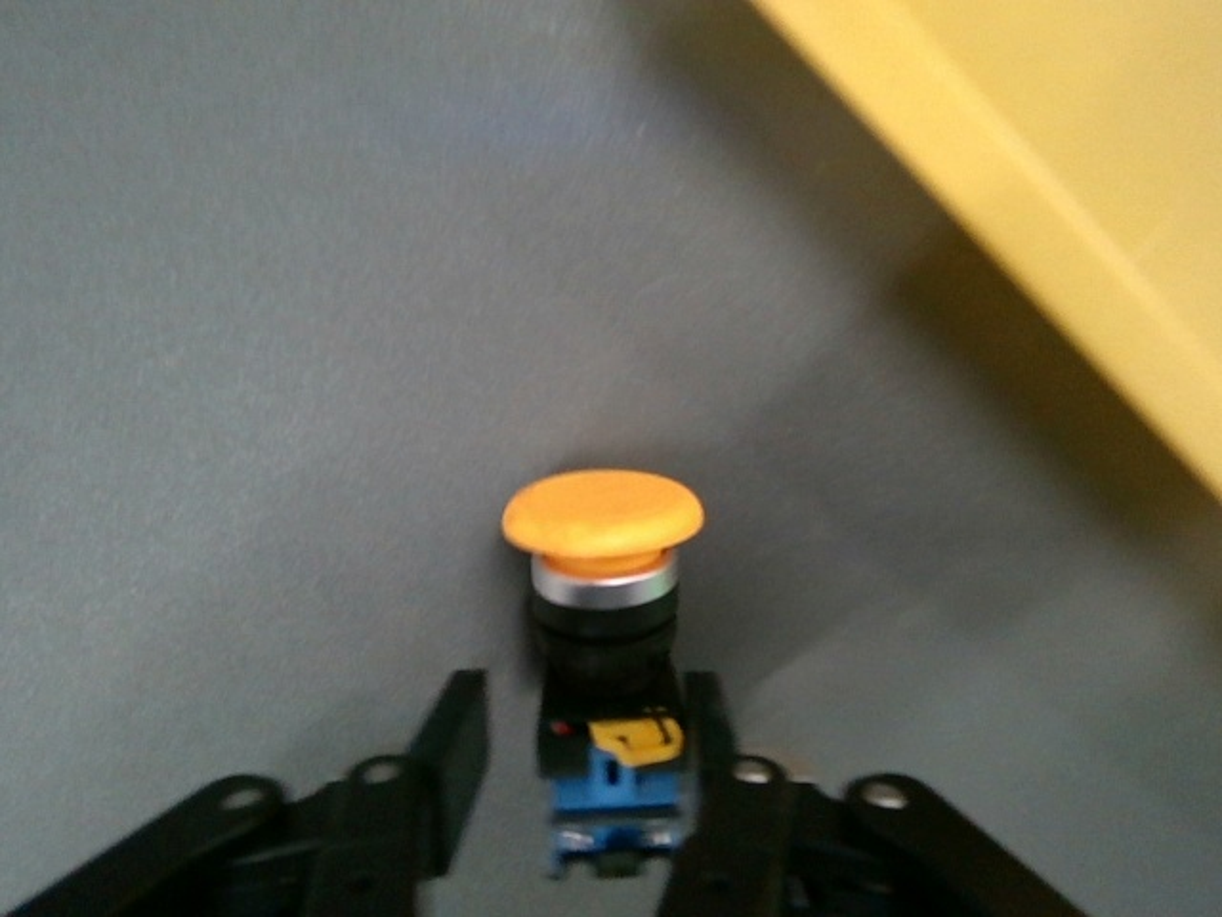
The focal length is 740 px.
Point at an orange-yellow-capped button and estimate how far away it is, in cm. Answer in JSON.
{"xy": [600, 524], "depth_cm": 13.8}
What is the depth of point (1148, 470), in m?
0.171
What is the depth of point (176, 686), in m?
0.170
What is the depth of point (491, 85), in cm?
14.3
